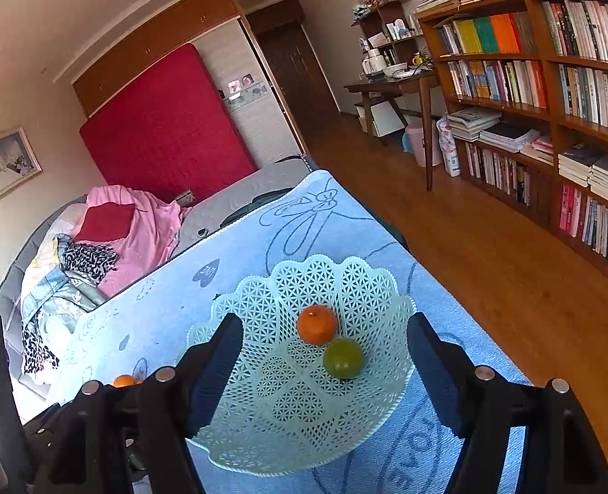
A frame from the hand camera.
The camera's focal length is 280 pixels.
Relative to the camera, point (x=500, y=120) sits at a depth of 4.0 ft.
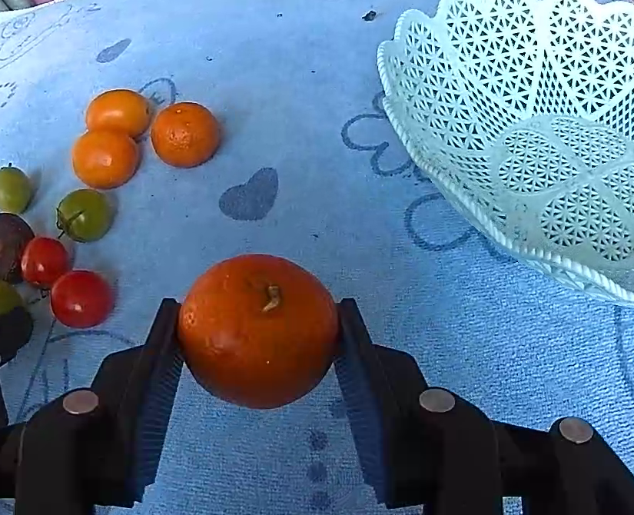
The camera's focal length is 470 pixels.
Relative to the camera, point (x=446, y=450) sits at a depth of 0.2 ft.
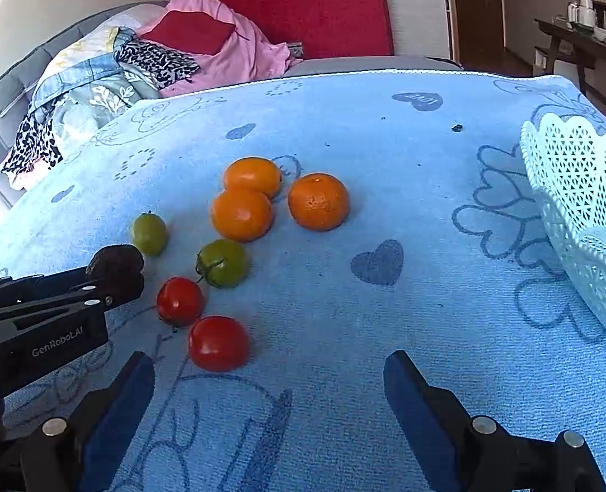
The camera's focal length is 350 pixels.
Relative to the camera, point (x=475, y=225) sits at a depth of 0.7 ft.
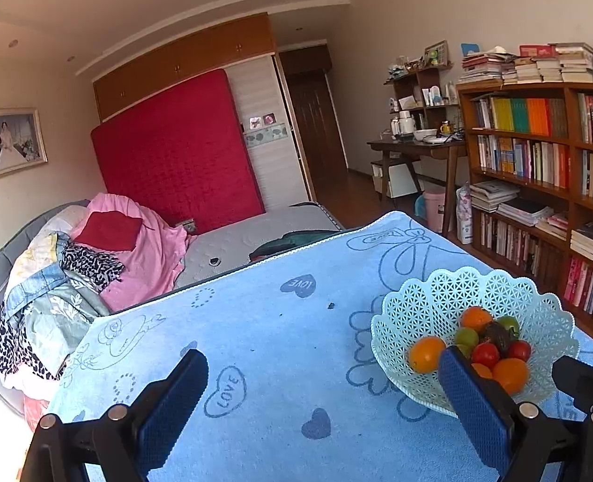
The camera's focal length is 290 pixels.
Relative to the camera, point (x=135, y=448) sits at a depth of 0.2 ft.
